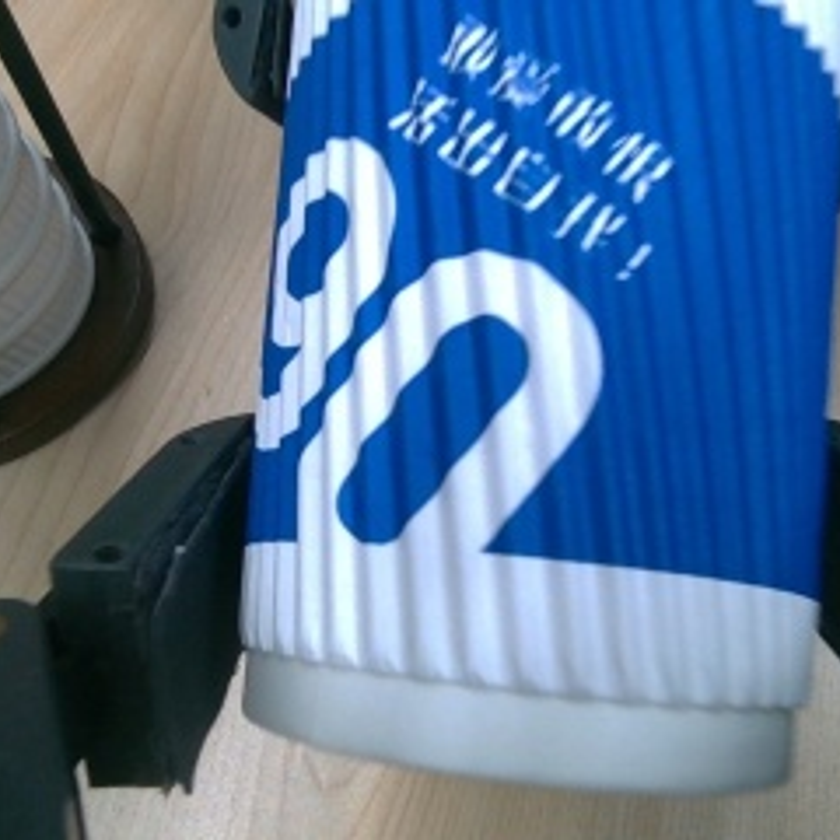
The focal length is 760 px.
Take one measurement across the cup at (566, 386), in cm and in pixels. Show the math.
Physical span ≈ 5.3 cm
Opposite edges: (263, 370), (825, 401)
Span in pixels = √((825 − 263)² + (401 − 370)²) = 563 px
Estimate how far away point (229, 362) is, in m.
0.22
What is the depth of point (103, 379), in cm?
20.7
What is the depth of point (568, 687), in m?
0.06
